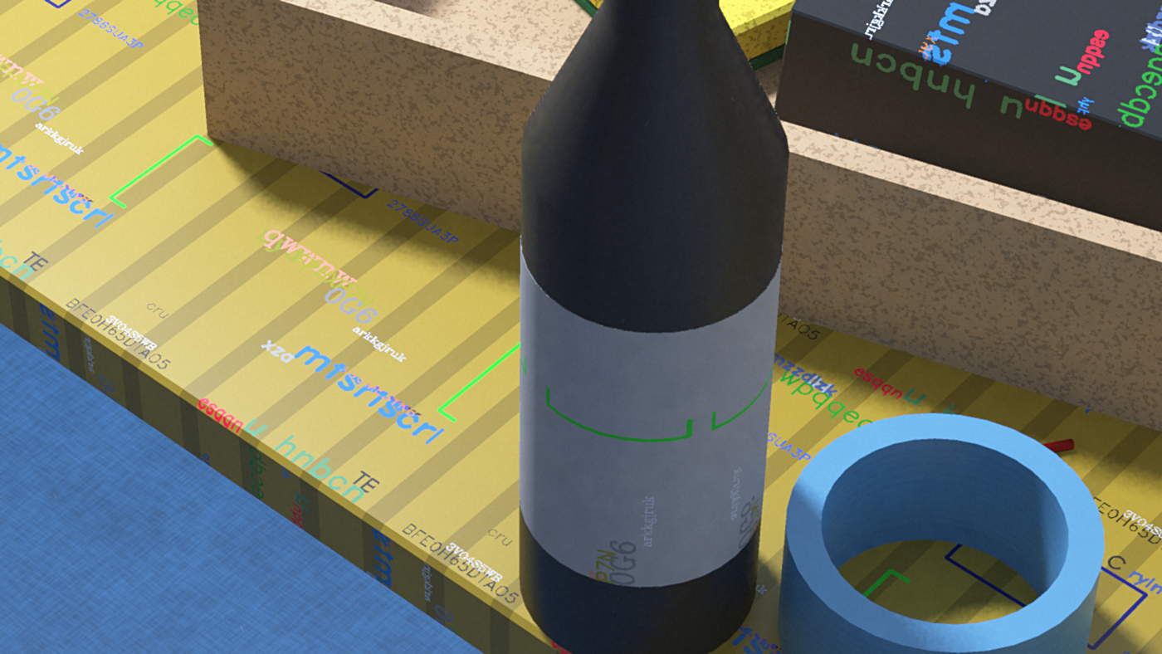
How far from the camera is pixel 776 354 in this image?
122.6cm

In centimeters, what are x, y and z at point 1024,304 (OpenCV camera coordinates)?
(14.6, -0.8, 119.0)

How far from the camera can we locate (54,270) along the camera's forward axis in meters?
1.249

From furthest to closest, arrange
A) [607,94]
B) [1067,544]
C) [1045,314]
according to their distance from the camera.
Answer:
[1045,314]
[1067,544]
[607,94]

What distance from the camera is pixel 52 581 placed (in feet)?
7.801

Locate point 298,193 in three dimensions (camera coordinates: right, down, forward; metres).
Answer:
(-0.100, -0.047, 1.278)

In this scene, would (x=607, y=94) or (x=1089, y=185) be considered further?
(x=1089, y=185)

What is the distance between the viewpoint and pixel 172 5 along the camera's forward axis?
4.425 feet

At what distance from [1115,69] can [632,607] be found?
10.81 inches

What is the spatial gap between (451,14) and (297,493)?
9.15 inches

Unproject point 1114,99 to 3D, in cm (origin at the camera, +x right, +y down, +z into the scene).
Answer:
(18.1, -7.7, 122.7)

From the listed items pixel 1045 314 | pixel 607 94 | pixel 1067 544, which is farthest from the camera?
pixel 1045 314

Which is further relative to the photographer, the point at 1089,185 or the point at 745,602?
the point at 1089,185

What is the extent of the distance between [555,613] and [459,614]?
0.050m

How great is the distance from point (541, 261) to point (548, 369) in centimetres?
4.1

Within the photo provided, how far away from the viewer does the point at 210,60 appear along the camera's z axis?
1.271 m

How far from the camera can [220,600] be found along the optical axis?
93.25 inches

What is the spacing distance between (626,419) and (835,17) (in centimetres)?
24.8

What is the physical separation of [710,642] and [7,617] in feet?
4.256

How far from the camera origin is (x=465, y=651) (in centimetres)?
234.2

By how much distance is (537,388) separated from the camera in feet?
3.492

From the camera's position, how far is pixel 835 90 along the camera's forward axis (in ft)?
4.135

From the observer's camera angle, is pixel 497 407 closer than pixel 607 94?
No
